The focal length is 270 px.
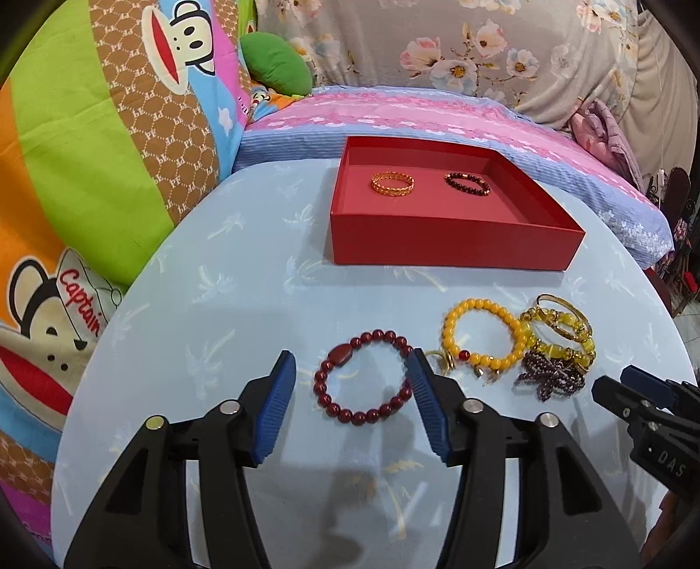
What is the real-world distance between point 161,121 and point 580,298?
0.520 metres

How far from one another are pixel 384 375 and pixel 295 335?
2.53 inches

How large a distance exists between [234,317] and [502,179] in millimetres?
389

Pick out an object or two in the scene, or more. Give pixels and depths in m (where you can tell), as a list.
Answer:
- dark red bead bracelet [363,378]
- red tray [455,249]: 0.204 m
- floral cloth [481,48]
- gold bangle [393,184]
- orange-yellow bead bracelet [483,334]

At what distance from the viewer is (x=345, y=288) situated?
0.675 feet

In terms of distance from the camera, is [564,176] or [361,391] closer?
[361,391]

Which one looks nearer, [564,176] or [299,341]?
[299,341]

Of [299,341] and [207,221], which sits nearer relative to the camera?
[299,341]

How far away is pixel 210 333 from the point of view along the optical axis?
0.573 feet

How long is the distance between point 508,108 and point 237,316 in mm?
1380

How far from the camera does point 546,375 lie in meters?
0.135

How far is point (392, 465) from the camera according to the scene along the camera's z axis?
11.7 centimetres

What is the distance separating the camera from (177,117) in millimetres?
257

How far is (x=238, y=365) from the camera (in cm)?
15.9

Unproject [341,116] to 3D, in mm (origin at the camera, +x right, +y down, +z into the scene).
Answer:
(-21, -373, 514)

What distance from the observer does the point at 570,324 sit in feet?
0.549

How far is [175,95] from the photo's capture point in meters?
0.245

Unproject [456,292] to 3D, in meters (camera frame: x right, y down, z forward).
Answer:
(0.083, 0.006, 0.200)
